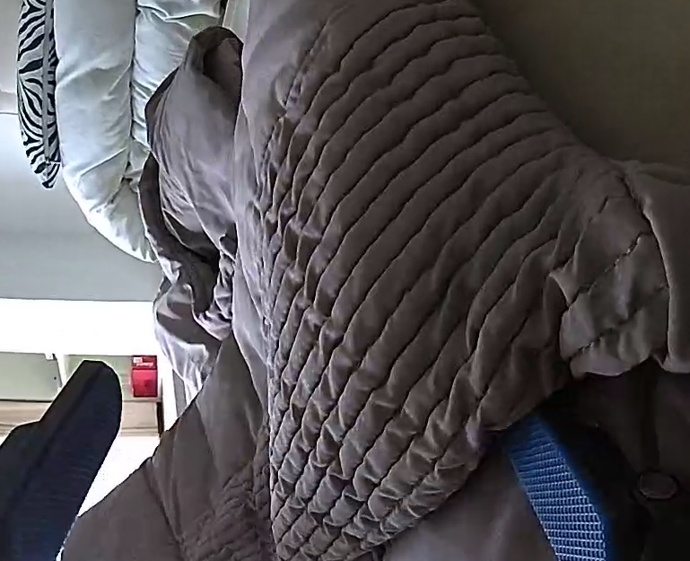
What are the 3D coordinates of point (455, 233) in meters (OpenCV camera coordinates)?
(0.021, -0.009, 0.104)

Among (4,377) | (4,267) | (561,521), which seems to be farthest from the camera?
(4,377)

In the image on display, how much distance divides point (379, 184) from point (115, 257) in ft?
7.157

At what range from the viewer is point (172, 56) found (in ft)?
2.277

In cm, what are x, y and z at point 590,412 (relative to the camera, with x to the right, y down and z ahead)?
(4.5, 2.5, 9.3)

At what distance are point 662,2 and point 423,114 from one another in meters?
0.066

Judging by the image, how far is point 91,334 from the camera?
1.953m

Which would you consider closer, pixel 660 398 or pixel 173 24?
pixel 660 398

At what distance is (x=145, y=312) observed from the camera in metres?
1.977

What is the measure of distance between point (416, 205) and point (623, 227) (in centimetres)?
4.1

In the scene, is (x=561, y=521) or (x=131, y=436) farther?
(x=131, y=436)

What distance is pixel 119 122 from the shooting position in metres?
0.775

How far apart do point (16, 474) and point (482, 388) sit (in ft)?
0.254

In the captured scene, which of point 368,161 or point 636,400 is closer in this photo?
point 636,400

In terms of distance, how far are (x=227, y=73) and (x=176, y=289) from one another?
21.0cm

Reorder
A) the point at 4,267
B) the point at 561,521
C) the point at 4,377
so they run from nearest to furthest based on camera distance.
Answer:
the point at 561,521, the point at 4,267, the point at 4,377

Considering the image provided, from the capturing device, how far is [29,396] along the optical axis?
2.176 meters

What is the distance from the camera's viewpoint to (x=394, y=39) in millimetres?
117

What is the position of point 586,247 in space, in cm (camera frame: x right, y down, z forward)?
(4.1, -0.5, 8.7)

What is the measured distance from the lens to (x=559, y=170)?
9.9 cm

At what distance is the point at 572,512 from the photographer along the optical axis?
0.074 m

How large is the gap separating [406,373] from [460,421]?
0.014m

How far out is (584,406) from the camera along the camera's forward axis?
0.307 feet
